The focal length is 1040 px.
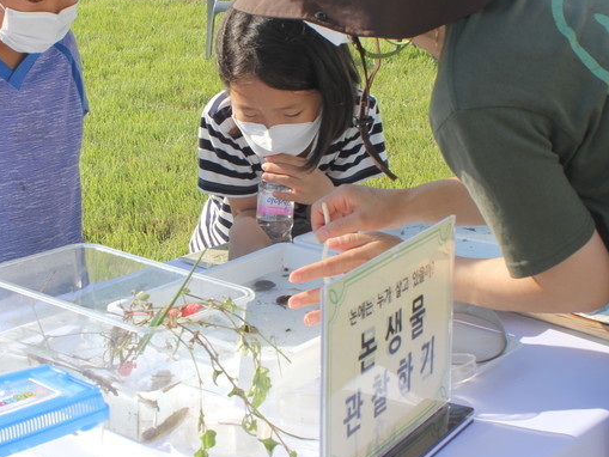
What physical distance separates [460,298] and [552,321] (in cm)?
44

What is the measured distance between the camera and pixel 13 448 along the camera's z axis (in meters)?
1.02

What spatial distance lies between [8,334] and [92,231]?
9.23 feet

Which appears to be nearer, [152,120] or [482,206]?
[482,206]

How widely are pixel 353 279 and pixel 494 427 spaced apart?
1.38ft

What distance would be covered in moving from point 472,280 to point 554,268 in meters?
0.20

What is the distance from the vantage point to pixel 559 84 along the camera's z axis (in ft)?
3.69

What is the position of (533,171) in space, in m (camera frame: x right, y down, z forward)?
(0.24, -0.06, 1.12)

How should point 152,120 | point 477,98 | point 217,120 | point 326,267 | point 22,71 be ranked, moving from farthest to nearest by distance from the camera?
point 152,120 → point 217,120 → point 22,71 → point 326,267 → point 477,98

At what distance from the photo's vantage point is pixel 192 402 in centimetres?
131

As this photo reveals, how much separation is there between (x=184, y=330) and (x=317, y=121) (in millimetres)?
916

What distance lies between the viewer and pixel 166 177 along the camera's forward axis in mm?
4858

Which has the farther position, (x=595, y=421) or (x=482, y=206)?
(x=595, y=421)

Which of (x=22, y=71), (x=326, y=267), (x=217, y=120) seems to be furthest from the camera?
(x=217, y=120)

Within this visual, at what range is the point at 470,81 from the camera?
1100mm

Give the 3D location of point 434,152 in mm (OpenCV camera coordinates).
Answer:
(651, -383, 5297)

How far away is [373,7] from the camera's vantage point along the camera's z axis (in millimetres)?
1080

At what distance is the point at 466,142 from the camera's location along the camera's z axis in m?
1.11

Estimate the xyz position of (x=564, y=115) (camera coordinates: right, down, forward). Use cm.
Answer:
(27, -12, 113)

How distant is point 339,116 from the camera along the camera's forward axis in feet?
6.92

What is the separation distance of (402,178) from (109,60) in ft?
11.0

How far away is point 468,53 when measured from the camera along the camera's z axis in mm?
1114

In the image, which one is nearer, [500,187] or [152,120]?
[500,187]
